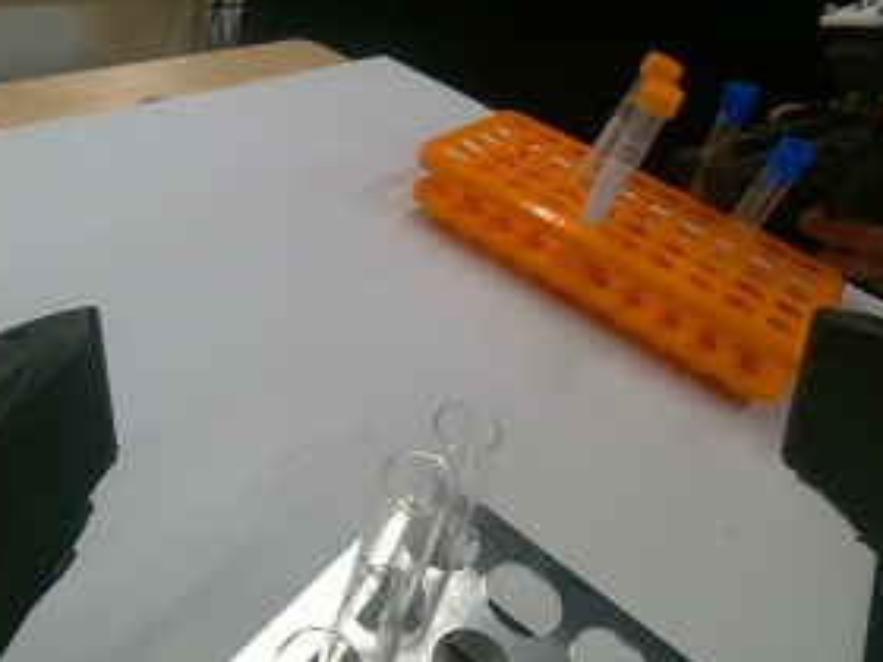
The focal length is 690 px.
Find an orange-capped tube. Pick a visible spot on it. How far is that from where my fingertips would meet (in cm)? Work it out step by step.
Where the fingertips would meet: at (436, 330), depth ≈ 11.2 cm
Orange-capped tube: at (657, 102), depth ≈ 32.8 cm
Forward = object depth − fingertip depth = 32.8 − 11.2 = 21.6 cm
Right of the fingertips ≈ 12.6 cm
Down from the fingertips ≈ -10.6 cm
Total distance = √(forward² + right² + down²) = √(21.6² + 12.6² + (-10.6)²) = 27.2 cm
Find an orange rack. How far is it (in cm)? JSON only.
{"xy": [720, 313], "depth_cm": 34.3}
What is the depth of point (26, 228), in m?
0.34
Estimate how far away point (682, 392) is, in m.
0.36
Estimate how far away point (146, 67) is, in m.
0.58
